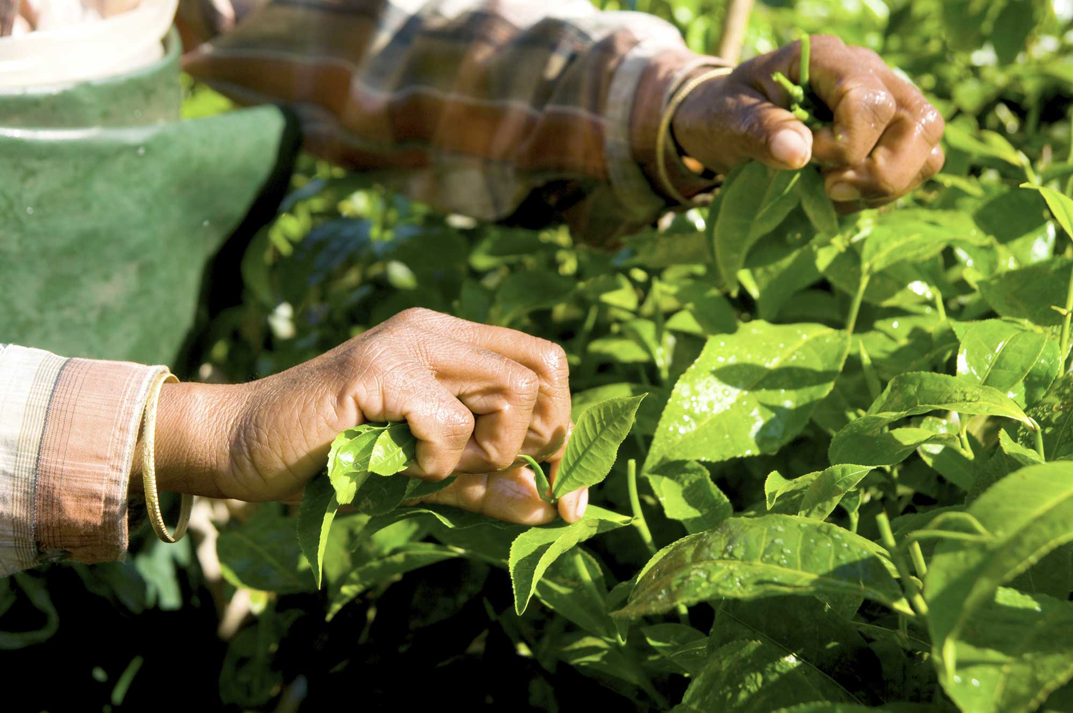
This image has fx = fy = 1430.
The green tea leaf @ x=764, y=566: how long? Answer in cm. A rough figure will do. Approximately 9cm
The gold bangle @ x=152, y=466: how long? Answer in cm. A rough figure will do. Approximately 7cm
